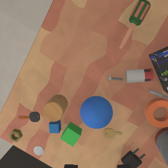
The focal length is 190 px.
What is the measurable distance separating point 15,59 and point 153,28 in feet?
3.151

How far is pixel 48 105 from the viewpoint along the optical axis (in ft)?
1.226

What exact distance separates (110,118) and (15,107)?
0.738ft

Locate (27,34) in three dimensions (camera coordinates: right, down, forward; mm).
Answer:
(-336, -294, 1118)

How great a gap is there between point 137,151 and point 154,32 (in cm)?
26.2

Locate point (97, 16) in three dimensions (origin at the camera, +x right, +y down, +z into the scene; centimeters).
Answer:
(2.7, -13.5, 38.4)

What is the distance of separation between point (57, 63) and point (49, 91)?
6.5 cm

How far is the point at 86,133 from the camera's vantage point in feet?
1.446

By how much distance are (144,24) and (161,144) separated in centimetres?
23.9

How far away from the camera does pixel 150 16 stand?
0.375 meters

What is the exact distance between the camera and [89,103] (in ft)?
1.218

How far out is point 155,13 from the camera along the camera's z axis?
0.373m

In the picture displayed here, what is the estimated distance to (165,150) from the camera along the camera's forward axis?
359 millimetres

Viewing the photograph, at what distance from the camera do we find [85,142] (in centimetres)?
44.6

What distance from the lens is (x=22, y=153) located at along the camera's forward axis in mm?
960

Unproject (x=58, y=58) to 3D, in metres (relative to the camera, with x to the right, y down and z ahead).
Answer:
(-0.055, -0.054, 0.410)

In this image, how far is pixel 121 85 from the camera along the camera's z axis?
1.343 ft
